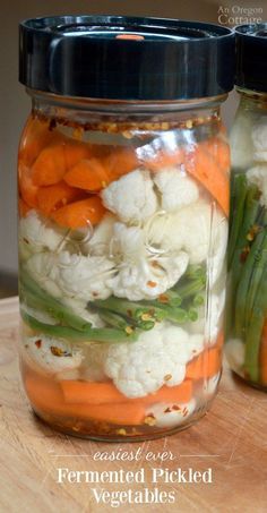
What distance is the orange carrot slice at pixel [118, 396] from the camera at (cm)?
60.0cm.
Can you tell how far the white cauliflower floret at pixel [149, 360] is from the camera (cm)?
59.8cm.
Quick check: how far is pixel [145, 108] from the white cauliflower floret at pixel [149, 360] (cm)?
11.4cm.
